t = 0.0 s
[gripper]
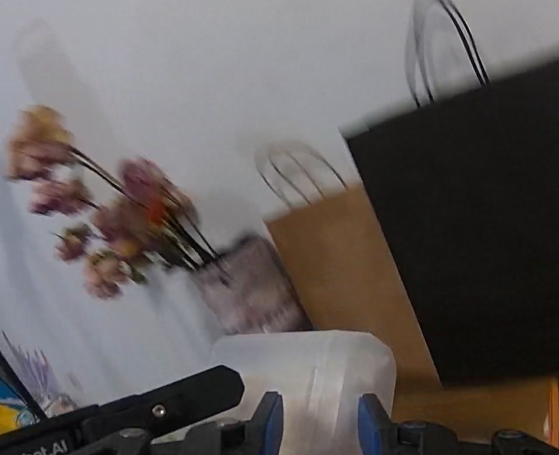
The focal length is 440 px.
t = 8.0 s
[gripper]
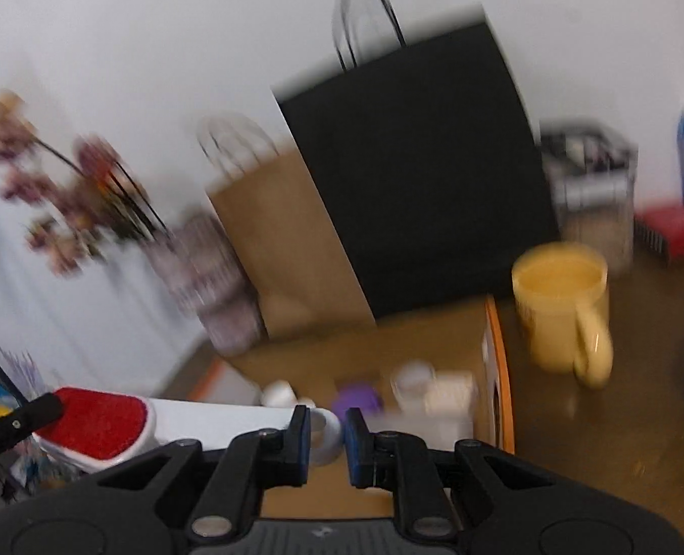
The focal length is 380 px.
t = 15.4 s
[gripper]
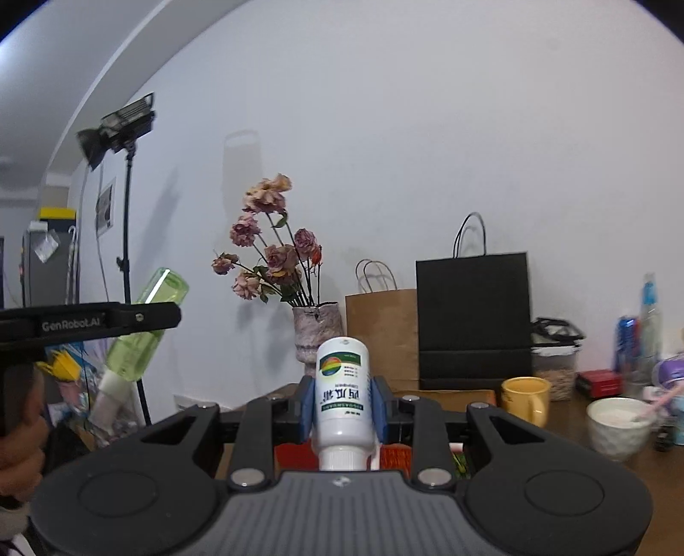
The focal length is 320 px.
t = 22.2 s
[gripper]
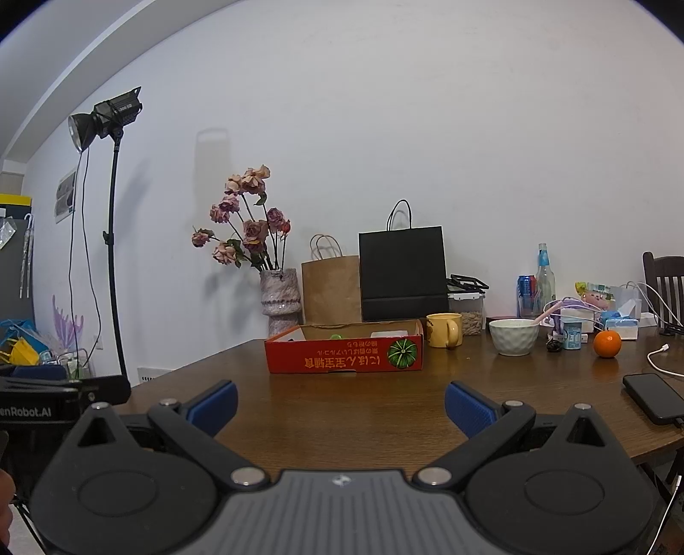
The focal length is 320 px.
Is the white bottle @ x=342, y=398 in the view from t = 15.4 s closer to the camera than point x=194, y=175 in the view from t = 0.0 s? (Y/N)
Y
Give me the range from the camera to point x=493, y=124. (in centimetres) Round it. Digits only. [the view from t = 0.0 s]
36
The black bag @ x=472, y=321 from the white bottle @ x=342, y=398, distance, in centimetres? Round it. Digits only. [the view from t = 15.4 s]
58
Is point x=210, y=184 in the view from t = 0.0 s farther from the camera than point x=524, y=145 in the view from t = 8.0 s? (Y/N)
Y
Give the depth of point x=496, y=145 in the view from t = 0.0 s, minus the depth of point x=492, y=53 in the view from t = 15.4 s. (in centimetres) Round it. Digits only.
-24
